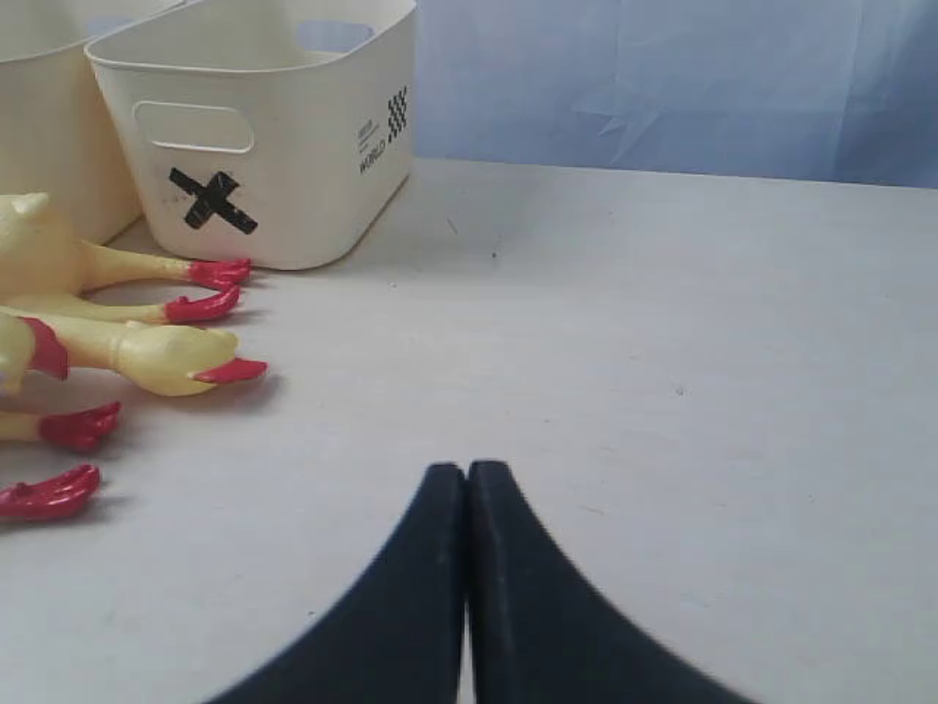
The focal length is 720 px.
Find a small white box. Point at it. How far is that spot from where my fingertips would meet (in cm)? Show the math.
Where the fingertips would meet: at (463, 512), depth ≈ 12.0 cm
Small white box: at (261, 113), depth ≈ 43.3 cm
Forward = object depth - fingertip depth = 43.3 - 12.0 = 31.3 cm
Right of the fingertips ≈ -12.2 cm
Down from the fingertips ≈ -15.6 cm
Total distance = √(forward² + right² + down²) = √(31.3² + (-12.2)² + (-15.6)²) = 37.0 cm
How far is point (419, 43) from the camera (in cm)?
75.3
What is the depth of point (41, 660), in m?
0.276
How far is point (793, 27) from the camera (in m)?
0.662
